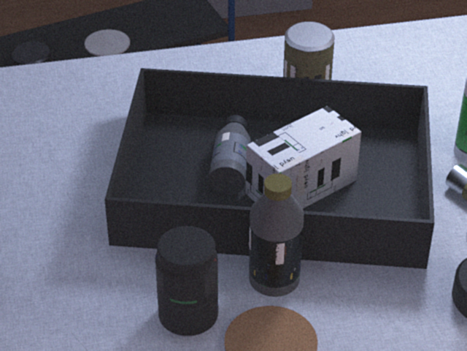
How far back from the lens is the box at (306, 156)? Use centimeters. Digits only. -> 134
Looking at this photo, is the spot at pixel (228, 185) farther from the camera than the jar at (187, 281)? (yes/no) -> yes
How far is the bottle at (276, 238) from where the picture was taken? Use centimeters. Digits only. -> 122
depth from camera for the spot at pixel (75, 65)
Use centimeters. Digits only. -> 162
